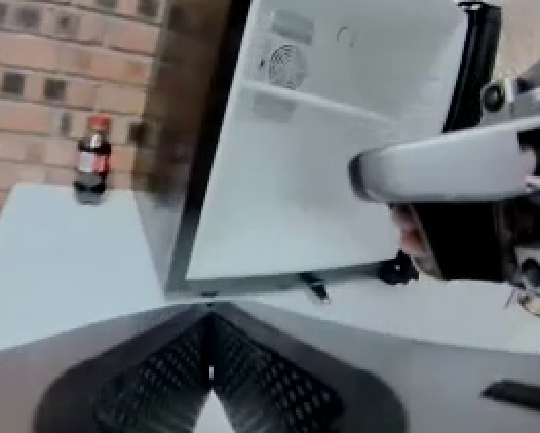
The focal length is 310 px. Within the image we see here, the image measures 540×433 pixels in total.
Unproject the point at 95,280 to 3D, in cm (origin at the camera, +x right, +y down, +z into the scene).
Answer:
(-20.1, 8.3, 33.3)

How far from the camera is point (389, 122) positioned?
52.0 centimetres

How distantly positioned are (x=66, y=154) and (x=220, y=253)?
1.177ft

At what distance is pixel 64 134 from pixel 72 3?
236mm

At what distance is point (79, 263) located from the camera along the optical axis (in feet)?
1.126

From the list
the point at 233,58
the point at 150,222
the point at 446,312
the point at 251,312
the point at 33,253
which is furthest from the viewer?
the point at 446,312

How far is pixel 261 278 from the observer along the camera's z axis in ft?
1.458

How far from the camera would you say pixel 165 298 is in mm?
346

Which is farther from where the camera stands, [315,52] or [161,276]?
[315,52]

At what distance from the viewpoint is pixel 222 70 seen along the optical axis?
0.254 m

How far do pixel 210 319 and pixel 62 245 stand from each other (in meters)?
0.356

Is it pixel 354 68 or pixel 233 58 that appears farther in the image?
pixel 354 68

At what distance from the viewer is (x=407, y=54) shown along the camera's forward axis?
1.561 feet

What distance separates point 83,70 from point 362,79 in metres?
0.517

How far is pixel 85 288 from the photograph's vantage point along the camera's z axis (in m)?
0.314

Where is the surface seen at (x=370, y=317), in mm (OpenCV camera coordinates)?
(150, 151, 471)

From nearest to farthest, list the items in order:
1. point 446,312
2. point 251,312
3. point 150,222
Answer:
point 251,312 → point 150,222 → point 446,312

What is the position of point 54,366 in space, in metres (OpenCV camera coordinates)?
(-0.047, 0.037, 0.059)

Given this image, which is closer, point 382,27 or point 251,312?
point 251,312

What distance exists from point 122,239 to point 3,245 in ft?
0.541

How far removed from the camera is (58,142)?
461 millimetres

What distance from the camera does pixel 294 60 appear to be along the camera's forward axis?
1.621 feet

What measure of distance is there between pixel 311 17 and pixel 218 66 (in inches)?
13.00
